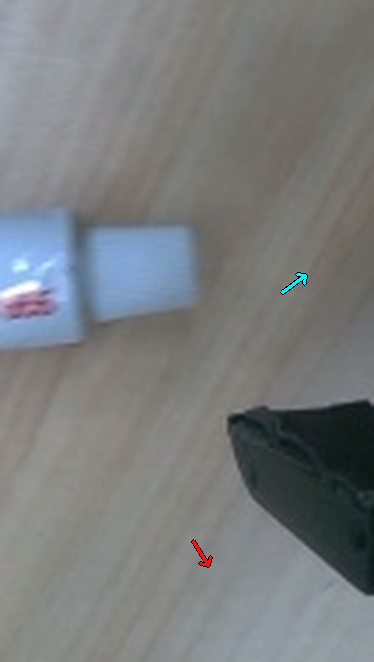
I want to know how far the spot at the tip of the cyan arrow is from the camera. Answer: 13.7 cm.
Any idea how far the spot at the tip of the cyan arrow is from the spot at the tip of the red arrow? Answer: 5.4 cm.
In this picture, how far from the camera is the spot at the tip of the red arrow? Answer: 13.9 cm.
